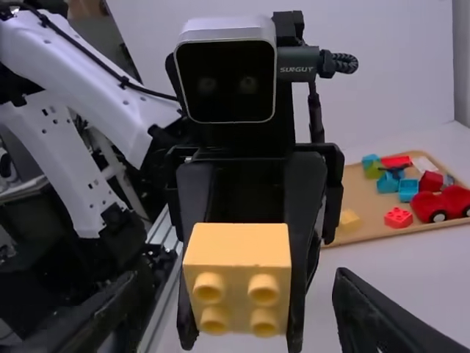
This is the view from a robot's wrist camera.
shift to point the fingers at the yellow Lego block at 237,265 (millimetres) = left: 0; up: 15
